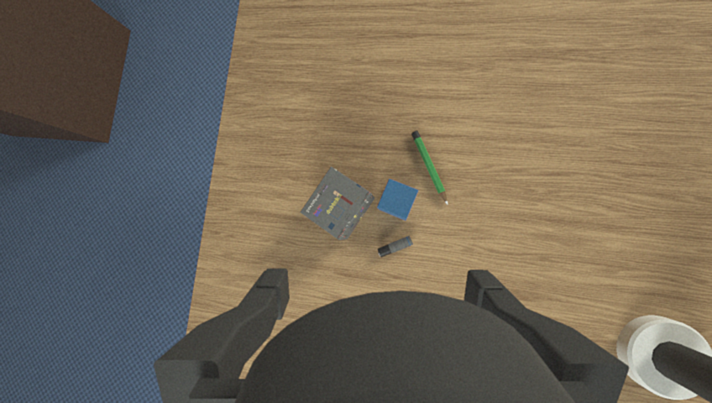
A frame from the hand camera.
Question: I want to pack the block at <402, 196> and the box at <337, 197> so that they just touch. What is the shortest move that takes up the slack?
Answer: approx. 1.2 cm

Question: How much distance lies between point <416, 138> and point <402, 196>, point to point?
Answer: approx. 9.9 cm

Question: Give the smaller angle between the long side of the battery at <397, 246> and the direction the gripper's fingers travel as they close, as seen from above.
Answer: approx. 23°

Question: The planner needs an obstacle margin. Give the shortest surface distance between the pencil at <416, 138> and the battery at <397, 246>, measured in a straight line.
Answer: approx. 7.0 cm

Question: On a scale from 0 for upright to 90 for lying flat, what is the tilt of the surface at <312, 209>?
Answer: approx. 90°

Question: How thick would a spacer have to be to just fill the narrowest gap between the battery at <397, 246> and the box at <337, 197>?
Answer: approx. 4.5 cm

